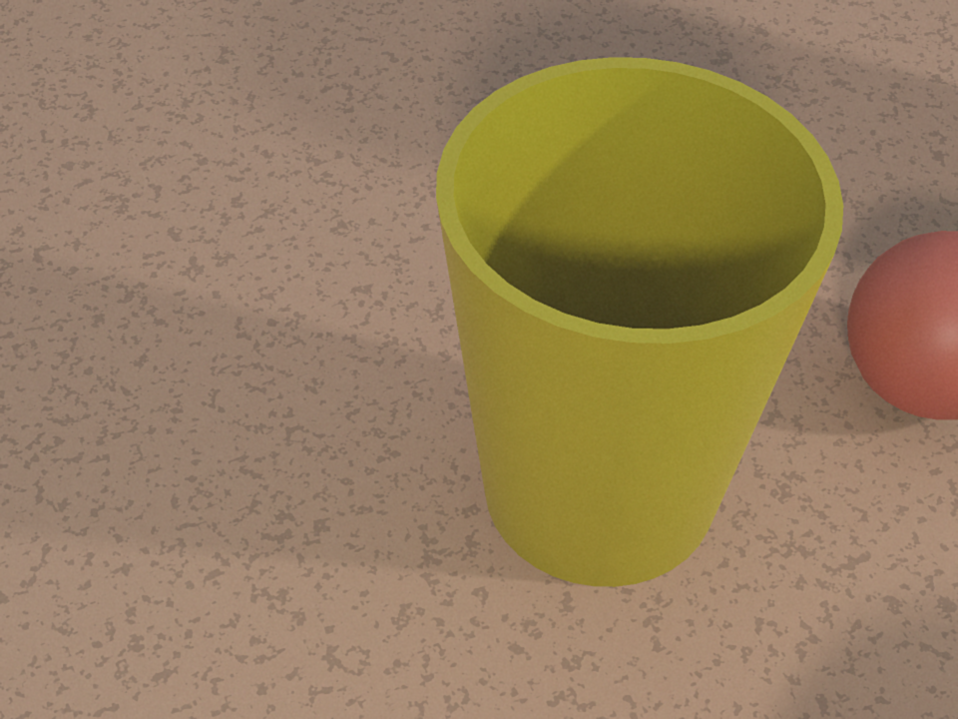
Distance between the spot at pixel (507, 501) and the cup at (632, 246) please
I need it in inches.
roughly 2.2 inches
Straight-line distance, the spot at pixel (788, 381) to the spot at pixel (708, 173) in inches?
roughly 2.9 inches
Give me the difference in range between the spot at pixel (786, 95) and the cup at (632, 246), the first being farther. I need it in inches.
roughly 4.0 inches
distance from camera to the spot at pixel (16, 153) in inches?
roughly 16.2 inches
